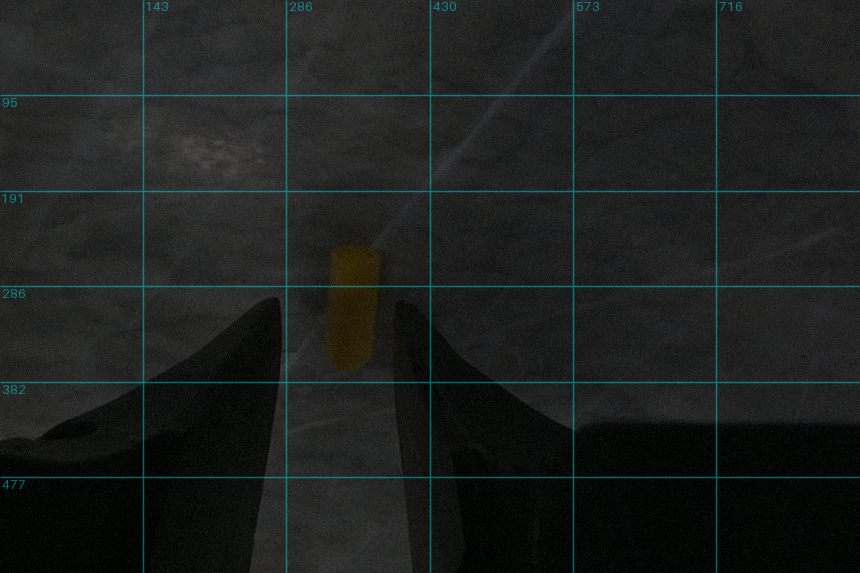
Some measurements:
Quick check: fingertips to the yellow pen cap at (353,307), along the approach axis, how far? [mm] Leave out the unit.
7
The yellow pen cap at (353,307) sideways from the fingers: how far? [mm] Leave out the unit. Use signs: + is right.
+5
